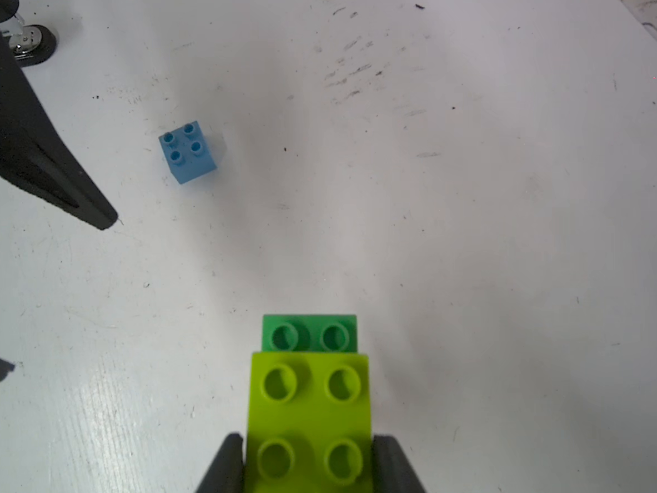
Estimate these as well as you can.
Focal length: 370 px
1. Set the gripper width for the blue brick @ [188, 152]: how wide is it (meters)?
0.030 m
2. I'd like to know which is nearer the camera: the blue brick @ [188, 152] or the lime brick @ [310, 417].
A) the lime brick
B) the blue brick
A) the lime brick
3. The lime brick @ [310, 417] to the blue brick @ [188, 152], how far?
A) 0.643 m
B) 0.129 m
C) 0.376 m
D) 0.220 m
D) 0.220 m
